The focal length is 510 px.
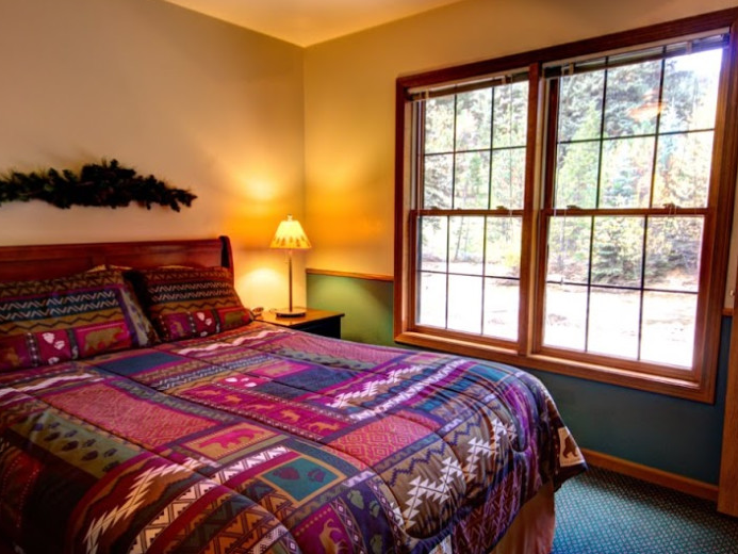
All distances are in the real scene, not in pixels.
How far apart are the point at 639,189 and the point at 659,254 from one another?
333mm

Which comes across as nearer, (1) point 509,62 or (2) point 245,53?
(1) point 509,62

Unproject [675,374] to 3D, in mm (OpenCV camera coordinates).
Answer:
(1492, 474, 2516)

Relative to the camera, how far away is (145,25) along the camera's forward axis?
2853 millimetres

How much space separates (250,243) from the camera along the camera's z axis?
11.6 ft

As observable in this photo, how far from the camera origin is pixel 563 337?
113 inches

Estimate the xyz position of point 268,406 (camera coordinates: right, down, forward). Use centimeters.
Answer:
(-32, 42, 164)

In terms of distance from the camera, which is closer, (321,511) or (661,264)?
(321,511)

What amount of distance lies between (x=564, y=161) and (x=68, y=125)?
259 cm

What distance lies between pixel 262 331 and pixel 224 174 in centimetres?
122

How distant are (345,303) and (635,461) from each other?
2.03m

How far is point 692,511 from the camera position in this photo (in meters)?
2.33

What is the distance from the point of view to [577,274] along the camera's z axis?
276cm

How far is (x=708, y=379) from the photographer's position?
239 cm

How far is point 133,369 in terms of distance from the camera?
2.04m

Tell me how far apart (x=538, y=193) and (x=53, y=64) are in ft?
8.49

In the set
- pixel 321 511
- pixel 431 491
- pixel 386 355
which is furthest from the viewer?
pixel 386 355

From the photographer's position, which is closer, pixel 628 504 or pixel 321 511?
pixel 321 511

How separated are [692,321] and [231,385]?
2147 mm

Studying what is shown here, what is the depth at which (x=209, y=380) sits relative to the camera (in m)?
1.91

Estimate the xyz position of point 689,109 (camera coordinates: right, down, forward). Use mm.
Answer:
(1480, -775, 2388)

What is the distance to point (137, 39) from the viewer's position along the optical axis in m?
2.82

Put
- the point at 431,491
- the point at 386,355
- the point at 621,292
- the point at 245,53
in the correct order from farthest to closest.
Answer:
the point at 245,53 > the point at 621,292 > the point at 386,355 > the point at 431,491
